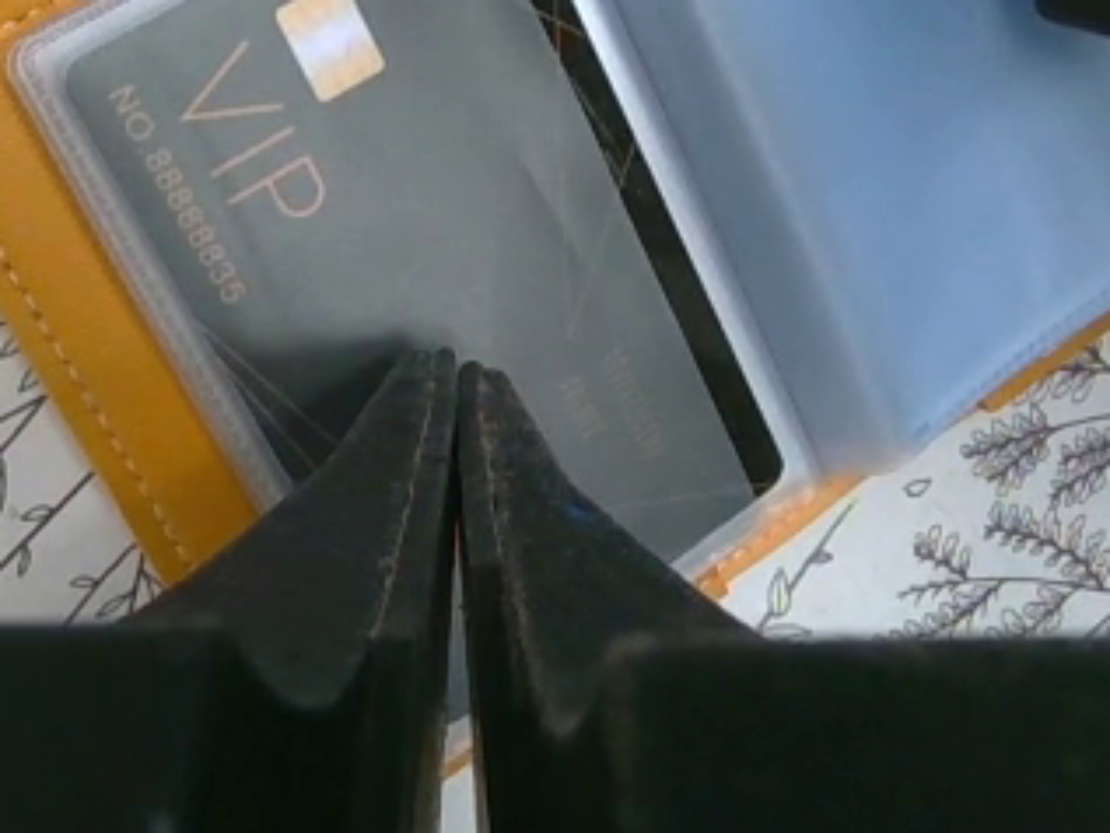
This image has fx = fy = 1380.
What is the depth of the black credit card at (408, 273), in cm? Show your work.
Actual size ~ 5.3 cm
Opposite edges: (217, 362), (643, 165)
Size in pixels = sqrt((643 - 217)**2 + (362 - 165)**2) = 469 px
Distance from the camera = focal length * actual size / size in pixels = 1380 * 5.3 / 469 = 15.6 cm
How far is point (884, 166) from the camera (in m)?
0.163
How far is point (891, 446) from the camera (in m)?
0.166
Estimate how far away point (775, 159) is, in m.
0.158
